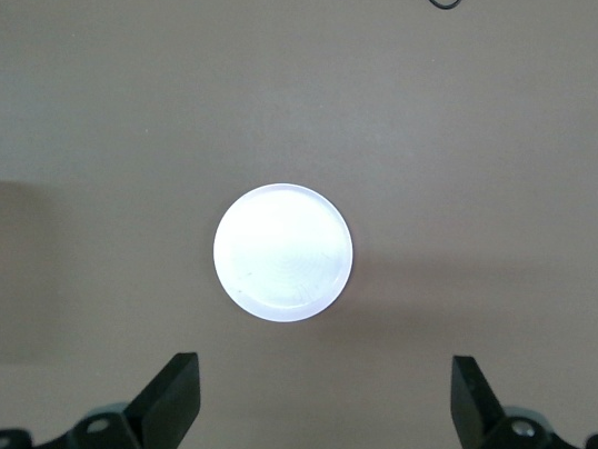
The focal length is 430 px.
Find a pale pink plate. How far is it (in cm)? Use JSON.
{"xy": [283, 252], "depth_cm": 57.9}
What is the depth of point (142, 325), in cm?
59.7
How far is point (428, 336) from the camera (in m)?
0.584
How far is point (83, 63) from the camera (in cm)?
58.0
